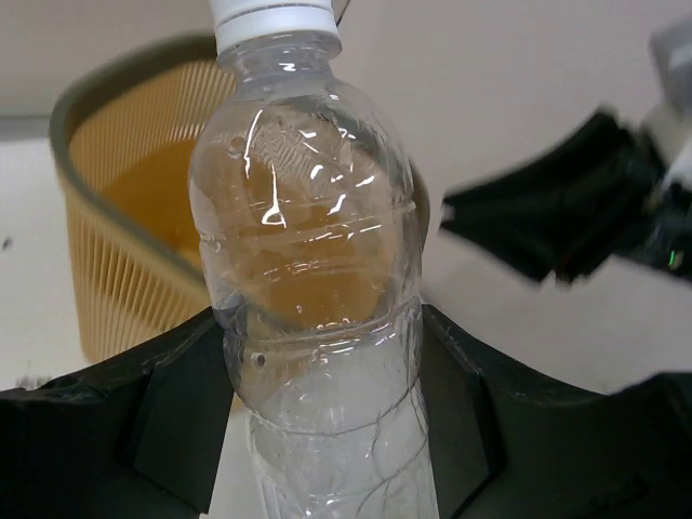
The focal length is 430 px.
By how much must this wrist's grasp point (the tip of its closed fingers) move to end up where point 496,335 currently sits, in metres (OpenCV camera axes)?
(0.252, 0.101, 0.541)

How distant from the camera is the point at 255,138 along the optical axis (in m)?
0.111

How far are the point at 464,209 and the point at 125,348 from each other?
0.913ft

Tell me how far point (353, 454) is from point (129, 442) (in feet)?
0.230

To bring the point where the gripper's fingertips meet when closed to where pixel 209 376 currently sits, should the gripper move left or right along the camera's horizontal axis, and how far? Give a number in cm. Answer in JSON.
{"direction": "left", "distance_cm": 3.0}

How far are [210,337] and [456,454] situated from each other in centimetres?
6.8

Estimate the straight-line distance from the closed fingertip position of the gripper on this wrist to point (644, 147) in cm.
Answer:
22.1

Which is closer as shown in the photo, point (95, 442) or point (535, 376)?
point (95, 442)

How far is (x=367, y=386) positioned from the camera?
0.121 m

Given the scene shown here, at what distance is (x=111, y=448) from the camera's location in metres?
0.067

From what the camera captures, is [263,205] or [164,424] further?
[263,205]

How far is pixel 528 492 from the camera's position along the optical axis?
63 millimetres

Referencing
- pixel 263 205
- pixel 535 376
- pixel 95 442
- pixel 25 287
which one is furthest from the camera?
pixel 25 287

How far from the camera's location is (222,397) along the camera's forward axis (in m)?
0.124

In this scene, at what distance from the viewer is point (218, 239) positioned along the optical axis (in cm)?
11.3

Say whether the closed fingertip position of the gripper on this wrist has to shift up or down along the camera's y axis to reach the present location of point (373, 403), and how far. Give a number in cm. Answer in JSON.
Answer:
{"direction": "down", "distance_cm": 2.4}

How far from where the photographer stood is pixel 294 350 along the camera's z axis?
116 mm

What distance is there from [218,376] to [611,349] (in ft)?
1.998

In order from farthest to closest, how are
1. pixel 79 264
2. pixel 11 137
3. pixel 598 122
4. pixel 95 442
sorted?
pixel 11 137, pixel 79 264, pixel 598 122, pixel 95 442

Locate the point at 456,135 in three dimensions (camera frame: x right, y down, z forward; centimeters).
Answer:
(16.9, -19.5, 64.7)

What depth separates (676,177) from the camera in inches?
9.07

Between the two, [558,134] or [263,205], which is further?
[558,134]

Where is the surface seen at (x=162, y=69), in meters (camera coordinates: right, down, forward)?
(-0.142, -0.150, 0.326)

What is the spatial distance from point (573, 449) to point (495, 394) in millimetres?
21

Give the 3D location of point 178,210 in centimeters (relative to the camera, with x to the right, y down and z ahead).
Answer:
(-19.9, -6.3, 50.5)

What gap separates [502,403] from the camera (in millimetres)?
67

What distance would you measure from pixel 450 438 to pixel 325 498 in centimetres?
5.1
